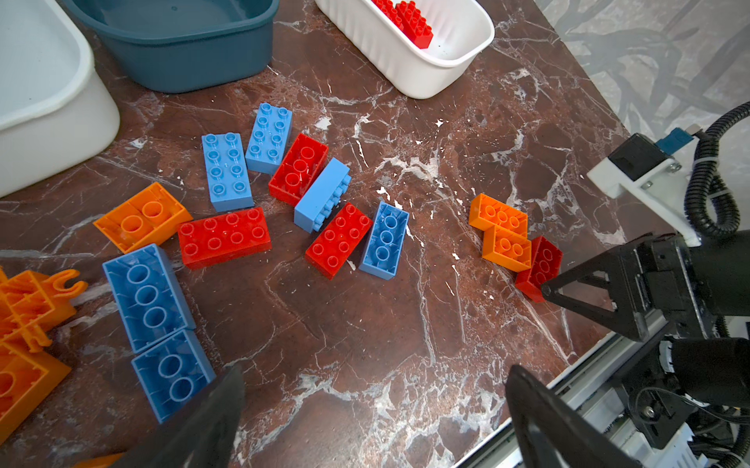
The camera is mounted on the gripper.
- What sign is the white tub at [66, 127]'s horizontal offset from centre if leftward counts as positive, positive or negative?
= positive
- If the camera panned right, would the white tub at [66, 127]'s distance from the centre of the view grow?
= yes
